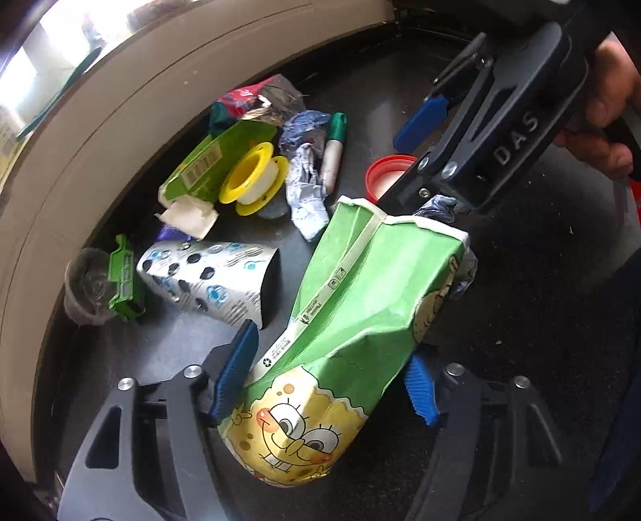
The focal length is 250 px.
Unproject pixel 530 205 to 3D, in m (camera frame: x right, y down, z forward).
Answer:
(0.163, -0.043, 0.137)

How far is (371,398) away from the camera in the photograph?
78 millimetres

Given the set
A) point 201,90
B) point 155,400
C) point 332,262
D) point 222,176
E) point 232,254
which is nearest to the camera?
point 155,400

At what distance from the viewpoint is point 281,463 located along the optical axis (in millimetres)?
61

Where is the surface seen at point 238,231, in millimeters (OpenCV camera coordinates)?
(-63, -22, 177)

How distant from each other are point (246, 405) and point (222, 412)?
1.5 cm

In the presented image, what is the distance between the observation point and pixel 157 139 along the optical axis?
0.652 feet

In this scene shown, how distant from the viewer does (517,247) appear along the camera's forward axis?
0.128m

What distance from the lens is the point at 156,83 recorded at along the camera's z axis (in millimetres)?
158

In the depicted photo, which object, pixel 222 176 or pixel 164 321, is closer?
pixel 164 321

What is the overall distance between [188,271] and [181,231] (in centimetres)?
3.9

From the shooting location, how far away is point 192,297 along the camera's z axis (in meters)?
0.145

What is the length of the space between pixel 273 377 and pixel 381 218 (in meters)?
0.078

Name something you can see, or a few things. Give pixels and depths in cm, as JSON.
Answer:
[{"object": "crushed green cartoon paper cup", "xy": [361, 320], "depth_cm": 8.4}]

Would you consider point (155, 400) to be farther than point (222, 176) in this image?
No

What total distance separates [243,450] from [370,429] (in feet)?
0.227

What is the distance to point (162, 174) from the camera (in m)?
0.215

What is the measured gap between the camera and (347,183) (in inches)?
6.93
